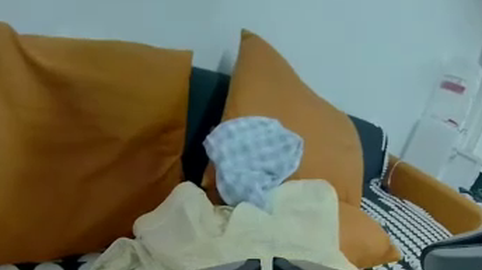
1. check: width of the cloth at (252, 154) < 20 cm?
yes
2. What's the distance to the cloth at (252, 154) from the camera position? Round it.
30 cm
